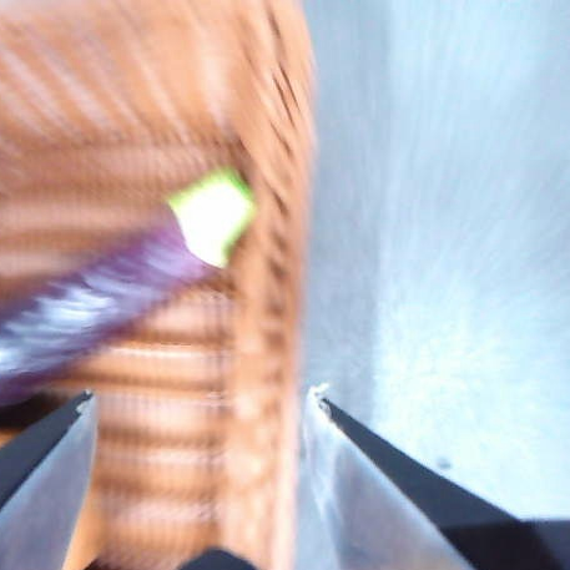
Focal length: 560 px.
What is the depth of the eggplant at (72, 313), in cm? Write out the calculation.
True size: about 3.1 cm
Opposite edges: (52, 280), (93, 349)
Apparent size = sqrt((93 - 52)^2 + (349 - 280)^2) = 80 px
Depth = focal length * true size / apparent size = 560 * 3.1 / 80 = 21.7 cm
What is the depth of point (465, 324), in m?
0.209
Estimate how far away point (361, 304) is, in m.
0.221
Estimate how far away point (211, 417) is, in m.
0.231
